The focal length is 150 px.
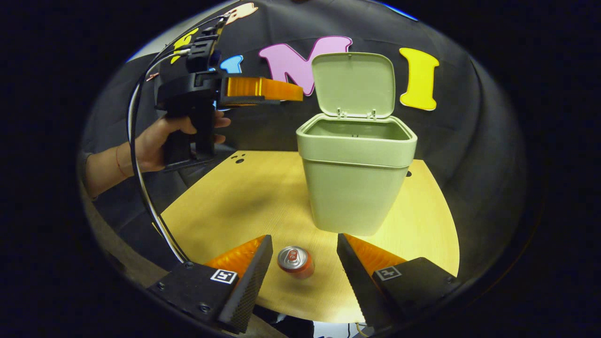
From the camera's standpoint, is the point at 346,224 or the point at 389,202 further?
the point at 346,224

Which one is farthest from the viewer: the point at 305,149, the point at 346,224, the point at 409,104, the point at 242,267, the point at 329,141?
the point at 409,104

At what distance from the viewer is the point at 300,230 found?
402 millimetres

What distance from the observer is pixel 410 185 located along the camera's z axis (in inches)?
18.31

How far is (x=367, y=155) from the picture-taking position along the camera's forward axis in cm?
20.0

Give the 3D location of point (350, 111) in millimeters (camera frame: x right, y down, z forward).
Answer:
(128, -181, 339)

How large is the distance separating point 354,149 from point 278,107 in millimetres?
506

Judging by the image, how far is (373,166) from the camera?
8.19 inches

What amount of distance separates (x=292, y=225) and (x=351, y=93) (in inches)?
17.16

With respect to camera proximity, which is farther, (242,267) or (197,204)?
(197,204)

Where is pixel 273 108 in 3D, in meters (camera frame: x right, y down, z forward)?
(-0.117, -0.324, 0.594)

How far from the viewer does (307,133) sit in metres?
0.283

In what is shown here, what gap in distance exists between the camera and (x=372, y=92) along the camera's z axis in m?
0.277

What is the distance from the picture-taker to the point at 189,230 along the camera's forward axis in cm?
42.1

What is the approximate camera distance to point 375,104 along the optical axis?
29.7 cm

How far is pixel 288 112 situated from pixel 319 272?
25.69 inches

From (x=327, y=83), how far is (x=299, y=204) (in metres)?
0.415
